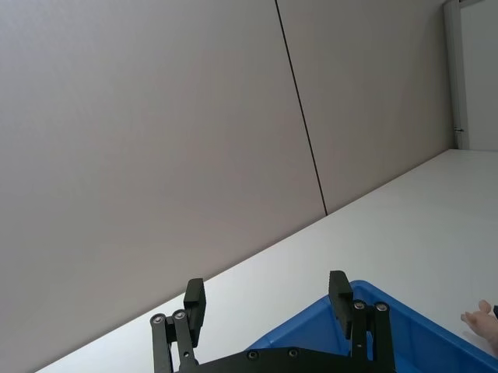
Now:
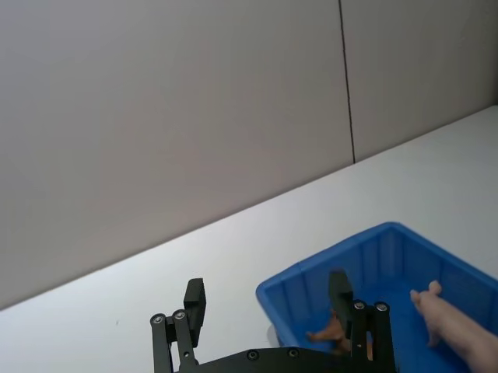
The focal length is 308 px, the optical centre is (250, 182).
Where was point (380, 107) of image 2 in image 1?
[343, 160]
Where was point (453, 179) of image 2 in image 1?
[418, 225]
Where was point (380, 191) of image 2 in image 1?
[351, 243]
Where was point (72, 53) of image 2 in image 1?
[37, 137]
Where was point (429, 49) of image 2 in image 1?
[380, 105]
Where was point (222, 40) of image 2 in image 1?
[184, 113]
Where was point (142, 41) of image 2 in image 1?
[106, 120]
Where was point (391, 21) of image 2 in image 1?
[341, 84]
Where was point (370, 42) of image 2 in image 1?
[325, 103]
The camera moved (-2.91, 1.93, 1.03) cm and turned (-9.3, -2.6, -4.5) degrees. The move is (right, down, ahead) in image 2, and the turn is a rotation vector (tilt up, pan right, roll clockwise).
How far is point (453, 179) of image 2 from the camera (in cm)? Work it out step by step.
Same point in image 1: (418, 225)
Lens distortion: small
With the camera's turn undone = (418, 225) rotated by (9.3, 2.6, 4.5) degrees = (432, 189)
Parallax in x = 432 − 453 = -21 px
Pixels from centre = 432 − 250 = 182 px
Depth = (focal length × move right − pixels from centre × move ahead) ÷ parallax = (308 × (-2.91) − 182 × 1.03) ÷ (-21) = (-896.28 − 187.46) ÷ (-21) = -1083.74 ÷ (-21) = 51.6 cm
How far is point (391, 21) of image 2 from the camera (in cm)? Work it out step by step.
Same point in image 1: (341, 84)
Lens distortion: small
With the camera's turn undone = (341, 84) rotated by (9.3, 2.6, 4.5) degrees = (373, 32)
Parallax in x = 373 − 391 = -18 px
Pixels from centre = 373 − 250 = 123 px
Depth = (focal length × move right − pixels from centre × move ahead) ÷ parallax = (308 × (-2.91) − 123 × 1.03) ÷ (-18) = (-896.28 − 126.69) ÷ (-18) = -1022.97 ÷ (-18) = 56.8 cm
